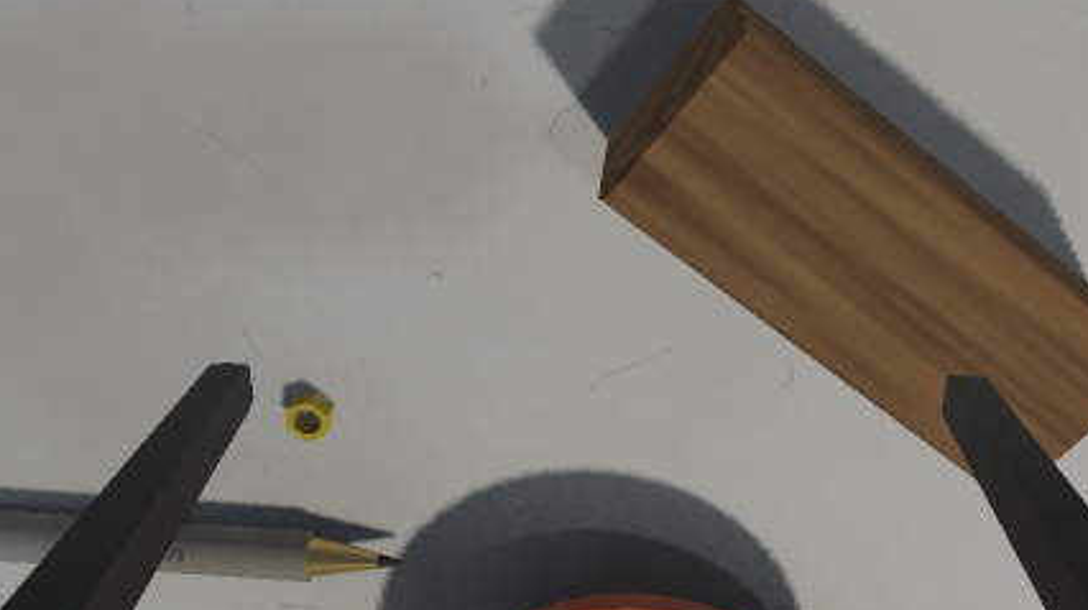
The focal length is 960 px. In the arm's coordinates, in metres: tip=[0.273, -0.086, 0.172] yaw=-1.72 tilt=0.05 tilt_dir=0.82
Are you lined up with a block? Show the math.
Block: at (861, 241)
Where the gripper would land: (627, 113)
Offset right in the image ≈ 0.042 m
Offset up in the image ≈ -0.013 m
Image right, in the arm's axes = (cos(yaw), sin(yaw)) = (cos(-1.72), sin(-1.72)) = (-0.149, -0.989)
Image up, in the arm's axes = (-sin(yaw), cos(yaw)) = (0.989, -0.149)
Move = offset right × image right + offset up × image up = 0.042 × (-0.149, -0.989) + (-0.013) × (0.989, -0.149) = (-0.019, -0.040) m
Goal = tip + move = (0.273, -0.086) + (-0.019, -0.040) = (0.254, -0.126) m
Distance to move = √((-0.019)² + (-0.040)²) = 0.044 m
Lined up (within 0.02 m)? 0.044 ≥ 0.02, so no
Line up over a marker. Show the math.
Marker: at (187, 552)
Where the gripper would land: (627, 113)
Offset right in the image ≈ -0.104 m
Offset up in the image ≈ -0.111 m
Image right, in the arm's axes = (cos(yaw), sin(yaw)) = (cos(-1.72), sin(-1.72)) = (-0.149, -0.989)
Image up, in the arm's axes = (-sin(yaw), cos(yaw)) = (0.989, -0.149)
Move = offset right × image right + offset up × image up = -0.104 × (-0.149, -0.989) + (-0.111) × (0.989, -0.149) = (-0.094, 0.119) m
Goal = tip + move = (0.273, -0.086) + (-0.094, 0.119) = (0.179, 0.033) m
Distance to move = √((-0.094)² + 0.119²) = 0.152 m
Lined up before the move (within 0.02 m)? 0.152 ≥ 0.02, so no
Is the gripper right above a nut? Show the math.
Nut: at (310, 427)
Where the gripper would land: (627, 113)
Offset right in the image ≈ -0.074 m
Offset up in the image ≈ -0.079 m
Image right, in the arm's axes = (cos(yaw), sin(yaw)) = (cos(-1.72), sin(-1.72)) = (-0.149, -0.989)
Image up, in the arm's axes = (-sin(yaw), cos(yaw)) = (0.989, -0.149)
Move = offset right × image right + offset up × image up = -0.074 × (-0.149, -0.989) + (-0.079) × (0.989, -0.149) = (-0.067, 0.085) m
Goal = tip + move = (0.273, -0.086) + (-0.067, 0.085) = (0.206, -0.001) m
Distance to move = √((-0.067)² + 0.085²) = 0.108 m
Lined up (within 0.02 m)? 0.108 ≥ 0.02, so no
